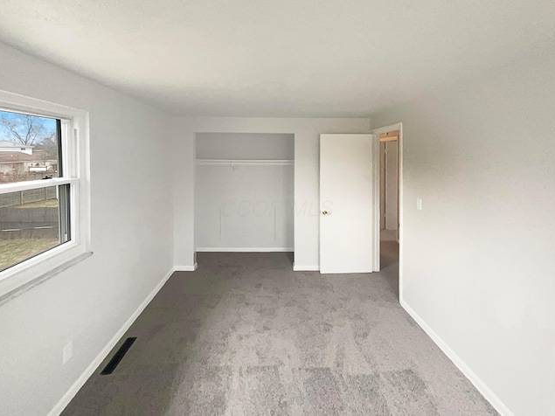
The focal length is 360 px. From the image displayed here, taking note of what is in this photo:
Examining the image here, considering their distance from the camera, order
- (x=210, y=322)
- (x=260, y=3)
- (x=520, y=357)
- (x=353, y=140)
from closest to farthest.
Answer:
(x=260, y=3)
(x=520, y=357)
(x=210, y=322)
(x=353, y=140)

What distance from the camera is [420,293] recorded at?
3.42 meters

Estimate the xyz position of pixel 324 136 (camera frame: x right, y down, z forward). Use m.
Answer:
(0.63, -0.95, 4.78)

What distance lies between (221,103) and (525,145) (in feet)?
8.78

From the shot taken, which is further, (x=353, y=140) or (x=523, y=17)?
(x=353, y=140)

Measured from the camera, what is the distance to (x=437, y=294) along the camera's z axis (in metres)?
3.09

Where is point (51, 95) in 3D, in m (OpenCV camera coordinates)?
(-1.33, -0.66, 2.10)

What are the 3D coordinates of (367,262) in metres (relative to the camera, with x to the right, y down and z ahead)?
(1.25, 0.76, 4.97)

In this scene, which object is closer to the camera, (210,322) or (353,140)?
(210,322)

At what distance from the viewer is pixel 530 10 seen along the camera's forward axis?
1.41 m

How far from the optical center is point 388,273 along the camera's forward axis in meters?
4.96

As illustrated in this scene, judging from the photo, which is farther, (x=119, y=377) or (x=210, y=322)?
(x=210, y=322)

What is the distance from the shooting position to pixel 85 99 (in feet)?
8.18

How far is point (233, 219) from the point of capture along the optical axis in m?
6.20

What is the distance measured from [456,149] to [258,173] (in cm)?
380

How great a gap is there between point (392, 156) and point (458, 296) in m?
5.12

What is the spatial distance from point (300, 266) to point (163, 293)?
192cm

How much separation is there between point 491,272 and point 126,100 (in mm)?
3184

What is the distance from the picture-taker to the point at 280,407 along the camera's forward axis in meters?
2.22

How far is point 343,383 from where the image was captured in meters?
2.48

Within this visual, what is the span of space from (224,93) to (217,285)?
2.43 meters

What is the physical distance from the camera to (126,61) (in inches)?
83.2

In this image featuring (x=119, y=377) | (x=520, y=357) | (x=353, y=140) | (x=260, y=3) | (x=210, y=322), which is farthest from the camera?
(x=353, y=140)
